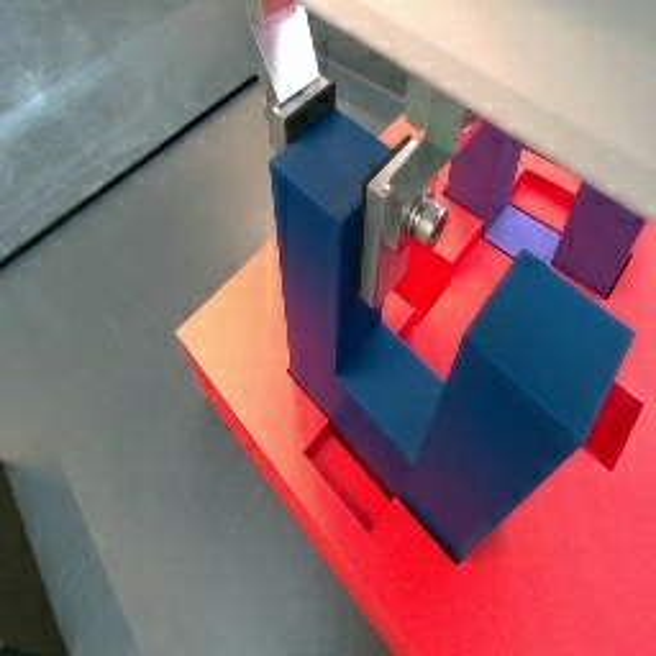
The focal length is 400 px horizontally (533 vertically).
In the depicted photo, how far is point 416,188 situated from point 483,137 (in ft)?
0.44

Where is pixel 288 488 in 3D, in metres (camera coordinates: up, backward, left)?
(-0.055, -0.184, 0.015)

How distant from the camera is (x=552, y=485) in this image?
16.7cm

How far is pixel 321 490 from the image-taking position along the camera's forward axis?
177mm

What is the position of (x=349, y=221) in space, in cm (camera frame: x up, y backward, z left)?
(2.4, -12.1, -0.9)

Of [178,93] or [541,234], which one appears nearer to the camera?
[541,234]

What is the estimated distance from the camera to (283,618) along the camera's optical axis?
203 millimetres

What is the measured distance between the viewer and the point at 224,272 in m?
0.32

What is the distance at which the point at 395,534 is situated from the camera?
0.541ft

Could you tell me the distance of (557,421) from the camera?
92 millimetres

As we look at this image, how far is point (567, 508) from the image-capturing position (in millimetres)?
163

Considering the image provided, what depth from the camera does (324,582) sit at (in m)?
0.21

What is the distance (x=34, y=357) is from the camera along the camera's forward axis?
0.30 metres

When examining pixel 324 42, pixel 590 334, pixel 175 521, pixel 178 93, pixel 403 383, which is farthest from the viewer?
pixel 324 42

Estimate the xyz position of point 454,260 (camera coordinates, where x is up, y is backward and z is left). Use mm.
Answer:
(29, -231, -78)

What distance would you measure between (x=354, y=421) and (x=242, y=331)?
80 mm

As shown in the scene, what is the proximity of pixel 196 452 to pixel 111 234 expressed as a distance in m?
0.19

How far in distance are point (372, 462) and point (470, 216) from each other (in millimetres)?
136

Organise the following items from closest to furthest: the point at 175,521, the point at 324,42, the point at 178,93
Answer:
the point at 175,521
the point at 178,93
the point at 324,42

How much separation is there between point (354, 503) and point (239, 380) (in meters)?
0.07

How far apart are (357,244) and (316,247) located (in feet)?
0.04

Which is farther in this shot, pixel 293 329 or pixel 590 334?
pixel 293 329

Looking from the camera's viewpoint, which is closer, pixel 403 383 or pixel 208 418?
pixel 403 383
